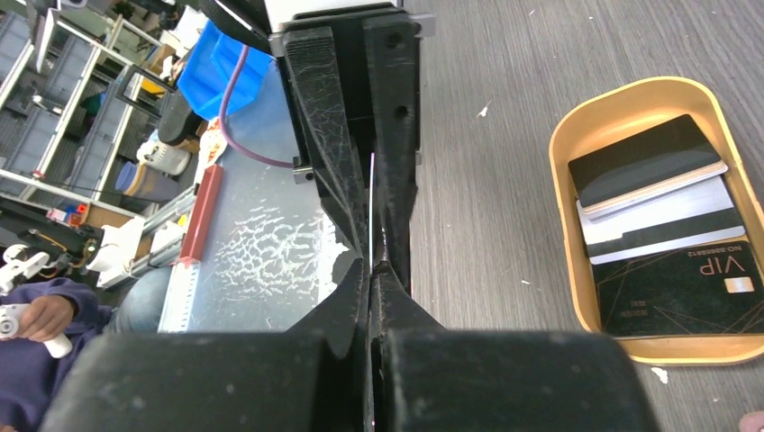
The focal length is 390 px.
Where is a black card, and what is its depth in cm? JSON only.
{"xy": [683, 292], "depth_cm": 23.8}
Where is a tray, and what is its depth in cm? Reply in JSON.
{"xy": [643, 103], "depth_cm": 28.5}
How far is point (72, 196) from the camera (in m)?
3.176
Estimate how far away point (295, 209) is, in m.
0.575
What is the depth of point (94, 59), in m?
3.693
